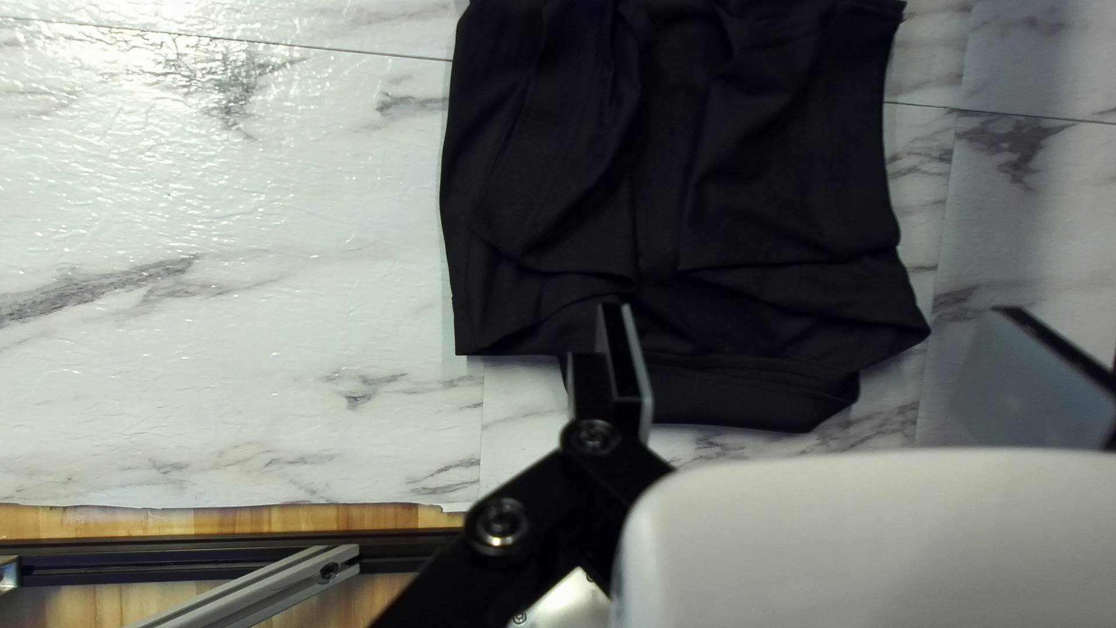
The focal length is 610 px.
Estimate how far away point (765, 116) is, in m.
0.366
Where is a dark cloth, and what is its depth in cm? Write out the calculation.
Position in the image: (664, 179)
Endpoints: (442, 215), (893, 215)
Size in the image = 893 - 442 = 451 px
Physical size ≈ 27.8 cm
Distance = focal length × physical size / size in the image = 610 × 27.8 / 451 = 37.6 cm
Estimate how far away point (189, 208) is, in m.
0.348
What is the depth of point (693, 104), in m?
0.372
